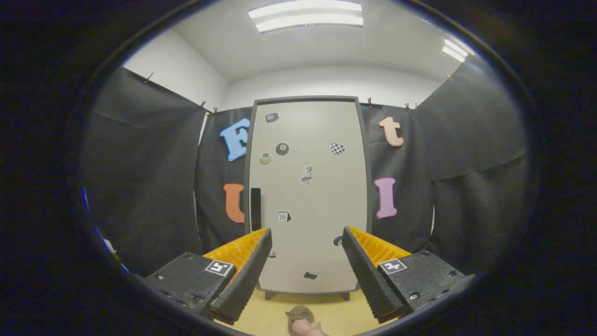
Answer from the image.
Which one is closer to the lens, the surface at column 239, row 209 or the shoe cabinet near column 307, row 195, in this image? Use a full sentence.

Between the surface at column 239, row 209 and the shoe cabinet near column 307, row 195, the one more in the foreground is the shoe cabinet near column 307, row 195.

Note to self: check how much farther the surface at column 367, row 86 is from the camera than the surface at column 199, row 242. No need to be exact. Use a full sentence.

Taking the surface at column 199, row 242 as the reference, the surface at column 367, row 86 is farther away by 70 cm.

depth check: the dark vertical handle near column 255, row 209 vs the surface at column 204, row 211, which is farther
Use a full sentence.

As for the dark vertical handle near column 255, row 209 and the surface at column 204, row 211, the farther away is the surface at column 204, row 211.

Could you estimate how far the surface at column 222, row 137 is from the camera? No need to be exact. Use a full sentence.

The distance from the camera to the surface at column 222, row 137 comes out to 106 cm.

